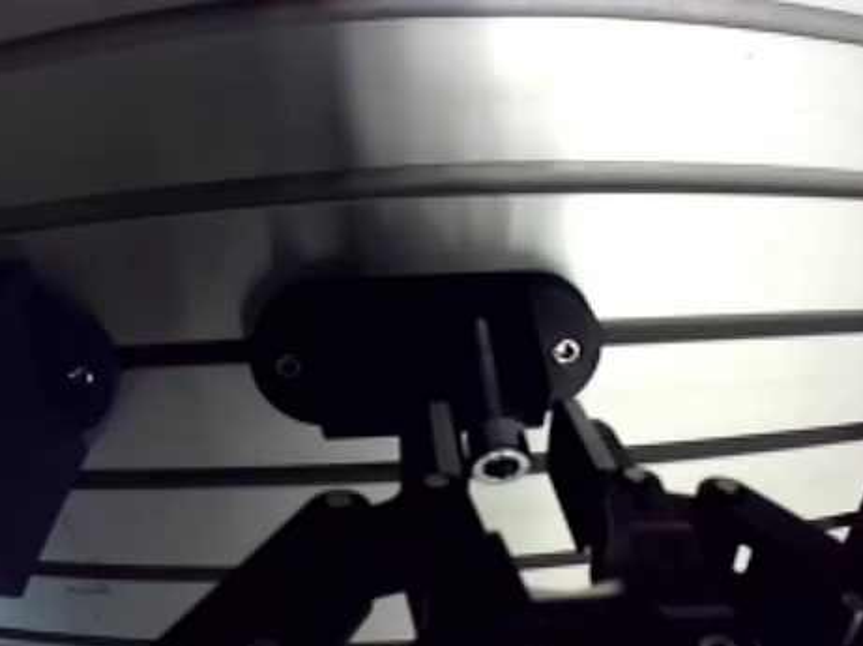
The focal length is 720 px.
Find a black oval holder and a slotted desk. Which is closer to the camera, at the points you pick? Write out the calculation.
Black oval holder: pixel (356, 358), depth ≈ 20.3 cm
Slotted desk: pixel (525, 113), depth ≈ 18.1 cm
Compare the depths: 18.1 < 20.3
Answer: slotted desk
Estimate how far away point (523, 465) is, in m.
0.173
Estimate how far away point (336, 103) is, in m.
0.180
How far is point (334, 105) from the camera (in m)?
0.181
